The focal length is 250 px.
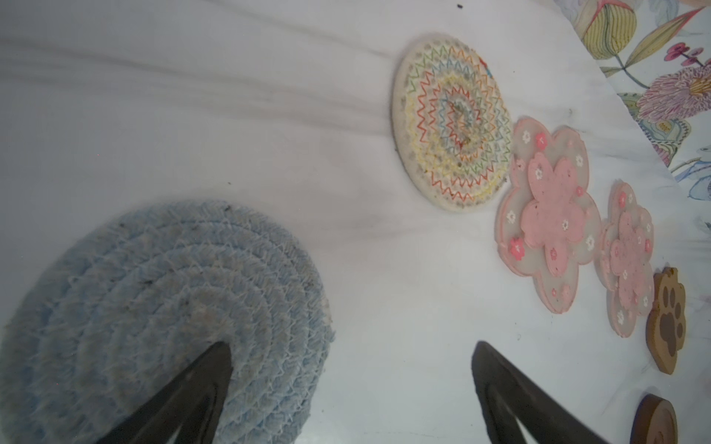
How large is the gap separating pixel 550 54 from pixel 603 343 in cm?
26.9

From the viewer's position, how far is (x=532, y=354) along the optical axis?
0.655 feet

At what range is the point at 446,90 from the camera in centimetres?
15.8

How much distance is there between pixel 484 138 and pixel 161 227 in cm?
19.0

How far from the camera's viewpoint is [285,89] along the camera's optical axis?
4.65 inches

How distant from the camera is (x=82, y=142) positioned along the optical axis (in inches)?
3.41

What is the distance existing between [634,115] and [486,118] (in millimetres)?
361

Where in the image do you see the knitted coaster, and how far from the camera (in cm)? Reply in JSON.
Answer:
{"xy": [165, 315], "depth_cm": 9.5}

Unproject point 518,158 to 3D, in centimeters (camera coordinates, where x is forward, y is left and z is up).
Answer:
(19.7, -13.2, 4.2)

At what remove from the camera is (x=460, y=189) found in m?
0.16

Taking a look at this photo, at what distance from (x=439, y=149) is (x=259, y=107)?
10.4 centimetres

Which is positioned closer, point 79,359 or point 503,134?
point 79,359

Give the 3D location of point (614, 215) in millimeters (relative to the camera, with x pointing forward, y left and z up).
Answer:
(269, -284, 0)

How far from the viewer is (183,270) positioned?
98mm

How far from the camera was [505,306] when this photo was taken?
18.6cm

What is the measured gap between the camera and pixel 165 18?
9.8 cm

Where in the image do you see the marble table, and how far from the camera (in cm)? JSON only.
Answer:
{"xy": [193, 96], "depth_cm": 10.1}

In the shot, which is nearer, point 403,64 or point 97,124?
point 97,124
